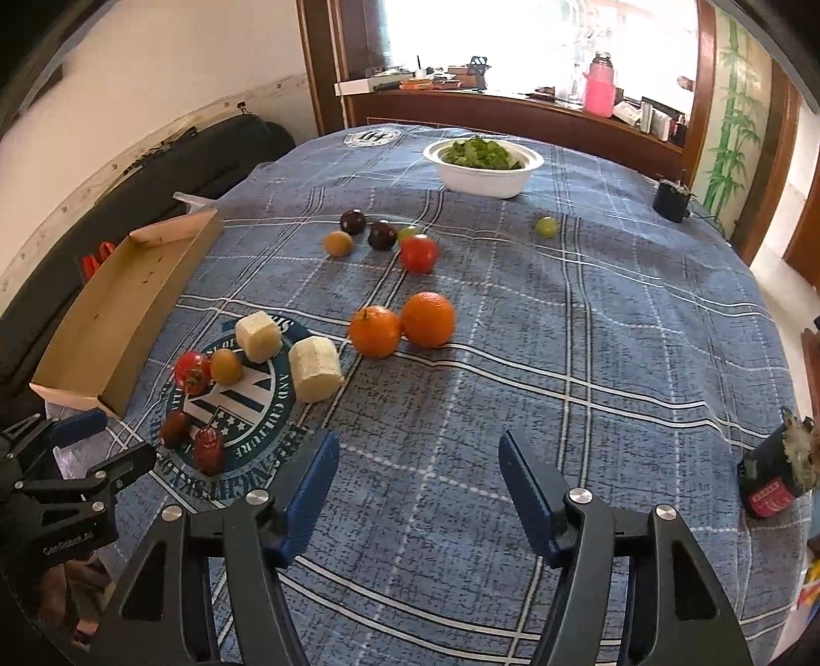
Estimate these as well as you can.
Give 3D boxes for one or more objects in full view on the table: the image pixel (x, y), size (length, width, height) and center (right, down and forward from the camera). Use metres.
1. red tomato: [208, 449], [0.029, 0.022, 0.015], [-0.126, 0.073, 0.161] m
2. peeled banana piece: [314, 361], [0.032, 0.030, 0.027], [-0.058, 0.023, 0.190] m

